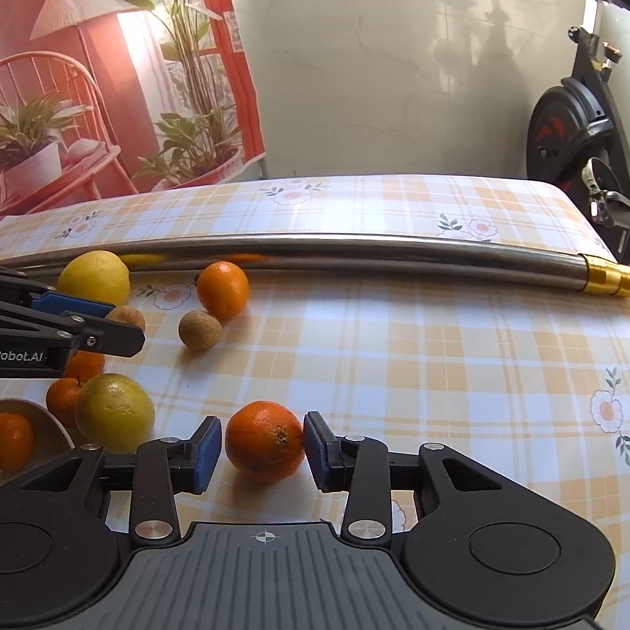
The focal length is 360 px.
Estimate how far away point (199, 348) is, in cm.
23.3
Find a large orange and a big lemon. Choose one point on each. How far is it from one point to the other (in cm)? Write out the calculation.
Large orange: pixel (262, 438), depth ~ 13.5 cm
Big lemon: pixel (114, 412), depth ~ 17.9 cm
Offset in the image plane ~ 7.9 cm
Depth offset = 17.9 - 13.5 = 4.4 cm
Straight-line distance = sqrt(offset in the image plane**2 + depth offset**2) = sqrt(7.9**2 + 4.4**2) = 9.0 cm
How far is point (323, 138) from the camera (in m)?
1.178
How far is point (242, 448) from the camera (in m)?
0.137
